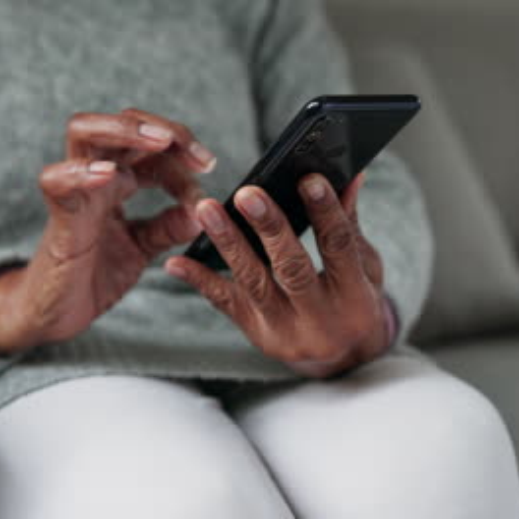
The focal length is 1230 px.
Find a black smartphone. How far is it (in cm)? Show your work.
Position in the image: (315, 152)
Endpoints: (189, 256), (415, 97)
Size in the image = √((415 - 189)² + (256 - 97)²) = 276 px
Real size ≈ 15.7 cm
Distance = focal length · real size / size in the image = 1230 · 15.7 / 276 = 70.0 cm
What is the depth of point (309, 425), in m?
0.774
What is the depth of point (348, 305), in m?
0.762
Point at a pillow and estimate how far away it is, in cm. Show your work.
Position in the image: (453, 213)
Endpoints: (394, 52), (496, 327)
Size in the image = √((496 - 394)² + (327 - 52)²) = 293 px
Real size ≈ 27.3 cm
Distance = focal length · real size / size in the image = 1230 · 27.3 / 293 = 114.6 cm
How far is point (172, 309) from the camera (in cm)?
86.4
